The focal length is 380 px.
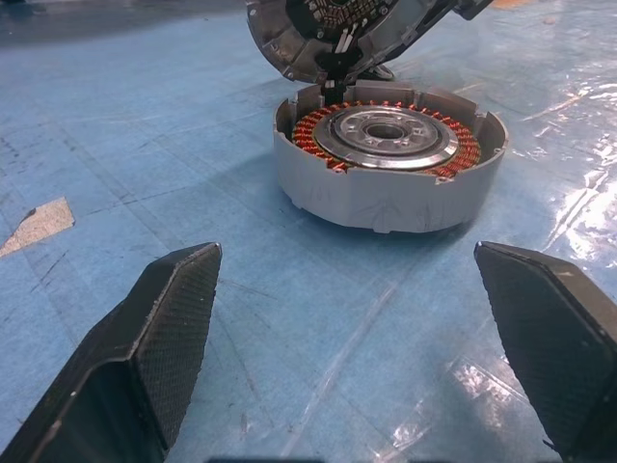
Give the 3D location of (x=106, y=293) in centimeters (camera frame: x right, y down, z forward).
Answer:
(-6.7, 2.0, 12.4)

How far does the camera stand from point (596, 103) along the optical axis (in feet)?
0.82

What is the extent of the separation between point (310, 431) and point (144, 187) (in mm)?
131

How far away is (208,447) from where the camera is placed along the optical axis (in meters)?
0.09

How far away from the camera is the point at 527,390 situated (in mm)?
83

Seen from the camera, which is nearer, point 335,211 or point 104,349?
point 104,349

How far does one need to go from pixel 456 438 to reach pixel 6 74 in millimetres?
384

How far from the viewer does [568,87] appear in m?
0.27

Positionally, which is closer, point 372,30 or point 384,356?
point 384,356

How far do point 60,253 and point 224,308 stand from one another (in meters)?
0.07

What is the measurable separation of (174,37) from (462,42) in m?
0.29

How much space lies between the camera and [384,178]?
0.12 metres

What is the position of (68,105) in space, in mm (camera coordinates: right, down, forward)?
(-159, -84, 247)

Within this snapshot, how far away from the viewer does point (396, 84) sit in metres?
0.19

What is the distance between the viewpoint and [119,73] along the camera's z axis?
0.973 feet

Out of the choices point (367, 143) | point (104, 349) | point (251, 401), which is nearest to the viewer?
point (104, 349)

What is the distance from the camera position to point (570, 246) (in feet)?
0.47

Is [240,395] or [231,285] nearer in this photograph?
[240,395]

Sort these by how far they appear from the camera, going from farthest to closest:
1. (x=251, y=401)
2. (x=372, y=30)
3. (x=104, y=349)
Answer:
1. (x=372, y=30)
2. (x=251, y=401)
3. (x=104, y=349)

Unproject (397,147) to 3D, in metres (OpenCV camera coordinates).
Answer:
(0.034, -0.034, 0.148)

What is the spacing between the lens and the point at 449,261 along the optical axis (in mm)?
136

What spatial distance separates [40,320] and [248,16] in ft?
0.43

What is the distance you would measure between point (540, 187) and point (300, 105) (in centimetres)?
11.7
